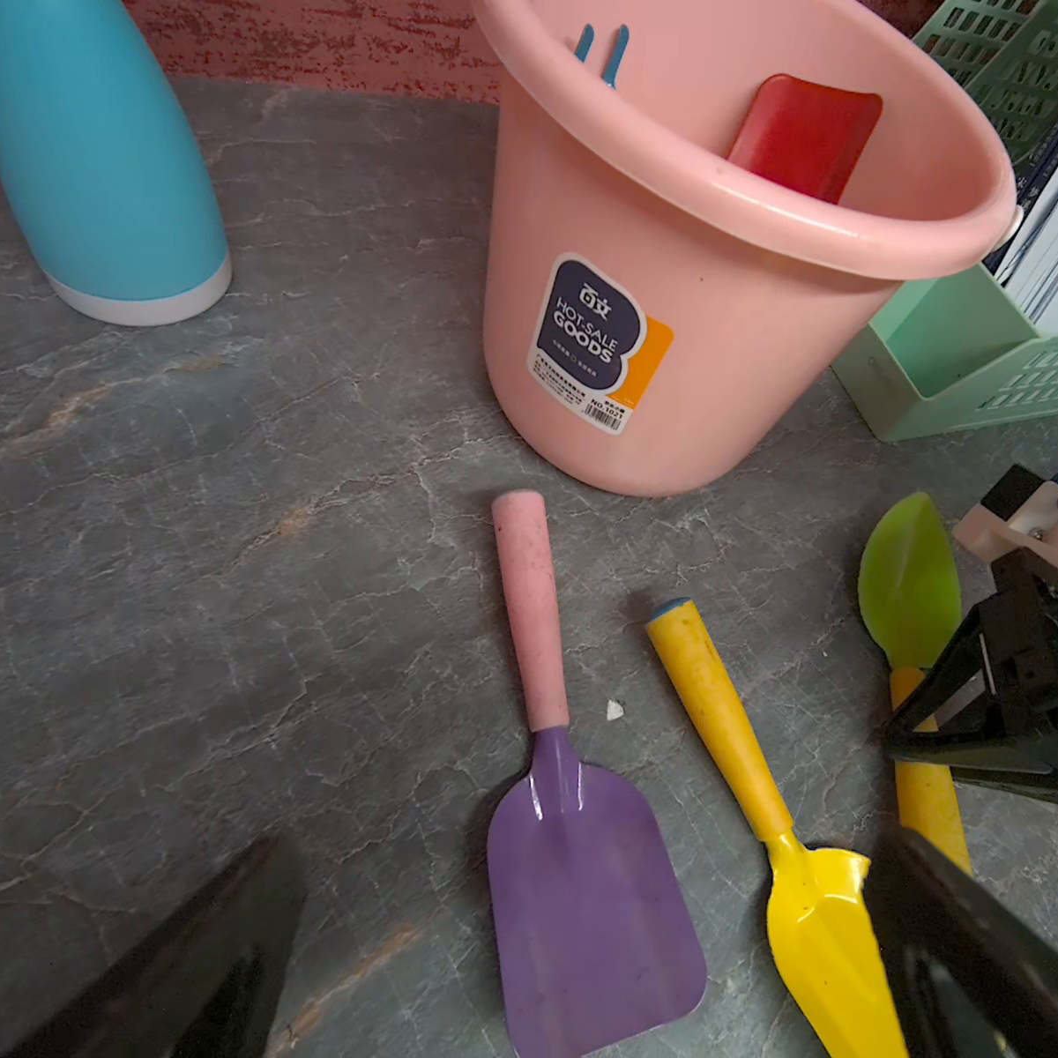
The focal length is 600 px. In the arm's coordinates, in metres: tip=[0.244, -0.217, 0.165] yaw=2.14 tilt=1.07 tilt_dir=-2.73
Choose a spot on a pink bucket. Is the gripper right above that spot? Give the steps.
Pink bucket: pixel (682, 288)
Where the gripper would land: (466, 908)
Offset right in the picture ≈ 0.040 m
Offset up in the picture ≈ 0.166 m
Picture right, in the arm's axes = (cos(yaw), sin(yaw)) = (cos(2.14), sin(2.14)) = (-0.539, 0.842)
Picture up, in the arm's axes = (-sin(yaw), cos(yaw)) = (-0.842, -0.539)
Move = offset right × picture right + offset up × picture up = 0.040 × (-0.539, 0.842) + 0.166 × (-0.842, -0.539) = (-0.161, -0.056) m
New position = tip + move = (0.244, -0.217) + (-0.161, -0.056) = (0.083, -0.273) m
Length of the move = √((-0.161)² + (-0.056)²) = 0.170 m
Lined up (within 0.02 m)? 0.170 ≥ 0.02, so no
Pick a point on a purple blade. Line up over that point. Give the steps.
Purple blade: pixel (600, 953)
Where the gripper would land: (466, 908)
Offset right in the picture ≈ 0.048 m
Offset up in the picture ≈ -0.014 m
Picture right, in the arm's axes = (cos(yaw), sin(yaw)) = (cos(2.14), sin(2.14)) = (-0.539, 0.842)
Picture up, in the arm's axes = (-sin(yaw), cos(yaw)) = (-0.842, -0.539)
Move = offset right × picture right + offset up × picture up = 0.048 × (-0.539, 0.842) + (-0.014) × (-0.842, -0.539) = (-0.014, 0.048) m
New position = tip + move = (0.244, -0.217) + (-0.014, 0.048) = (0.230, -0.169) m
Length of the move = √((-0.014)² + 0.048²) = 0.050 m
Lined up before the move (within 0.02 m)? 0.050 ≥ 0.02, so no
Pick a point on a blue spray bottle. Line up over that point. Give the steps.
Blue spray bottle: pixel (89, 134)
Where the gripper would land: (466, 908)
Offset right in the picture ≈ -0.187 m
Offset up in the picture ≈ 0.244 m
Picture right, in the arm's axes = (cos(yaw), sin(yaw)) = (cos(2.14), sin(2.14)) = (-0.539, 0.842)
Picture up, in the arm's axes = (-sin(yaw), cos(yaw)) = (-0.842, -0.539)
Move = offset right × picture right + offset up × picture up = -0.187 × (-0.539, 0.842) + 0.244 × (-0.842, -0.539) = (-0.105, -0.289) m
New position = tip + move = (0.244, -0.217) + (-0.105, -0.289) = (0.139, -0.506) m
Length of the move = √((-0.105)² + (-0.289)²) = 0.307 m
Lined up before the move (within 0.02 m)? 0.307 ≥ 0.02, so no
